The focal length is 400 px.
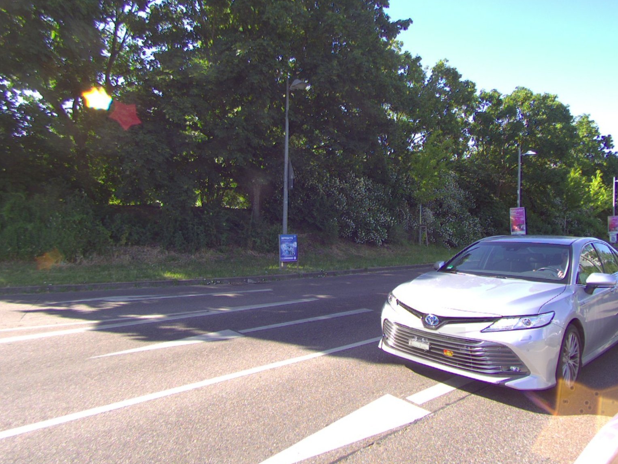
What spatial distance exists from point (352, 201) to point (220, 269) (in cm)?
1010

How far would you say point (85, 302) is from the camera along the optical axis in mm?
7898

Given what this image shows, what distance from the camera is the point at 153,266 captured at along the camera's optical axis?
12420mm

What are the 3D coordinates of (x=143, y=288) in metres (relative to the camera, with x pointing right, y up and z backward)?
(-4.14, -1.36, -9.92)

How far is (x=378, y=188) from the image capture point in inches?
930

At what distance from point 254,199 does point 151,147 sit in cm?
561

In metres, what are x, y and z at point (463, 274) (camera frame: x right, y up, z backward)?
(1.84, -0.49, -4.91)

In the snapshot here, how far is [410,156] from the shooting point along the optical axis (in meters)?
25.4

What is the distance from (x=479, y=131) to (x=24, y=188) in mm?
26882

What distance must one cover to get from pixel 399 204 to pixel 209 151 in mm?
12552

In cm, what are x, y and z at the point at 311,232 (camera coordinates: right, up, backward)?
(12, 1, -1952)

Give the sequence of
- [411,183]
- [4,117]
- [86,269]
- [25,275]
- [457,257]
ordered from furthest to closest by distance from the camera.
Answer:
[411,183], [4,117], [86,269], [25,275], [457,257]

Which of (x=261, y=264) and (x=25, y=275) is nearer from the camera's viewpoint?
(x=25, y=275)

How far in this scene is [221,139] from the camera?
13.8 meters

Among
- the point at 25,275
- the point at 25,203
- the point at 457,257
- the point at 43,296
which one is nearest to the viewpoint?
the point at 457,257

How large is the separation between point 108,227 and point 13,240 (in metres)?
2.64

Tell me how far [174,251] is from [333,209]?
875cm

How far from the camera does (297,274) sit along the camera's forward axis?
42.2ft

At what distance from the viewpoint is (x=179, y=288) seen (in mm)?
10069

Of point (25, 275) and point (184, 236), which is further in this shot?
point (184, 236)

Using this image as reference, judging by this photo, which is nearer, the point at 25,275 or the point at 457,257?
the point at 457,257

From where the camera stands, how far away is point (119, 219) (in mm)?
13474

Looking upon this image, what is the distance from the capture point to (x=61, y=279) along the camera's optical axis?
988cm
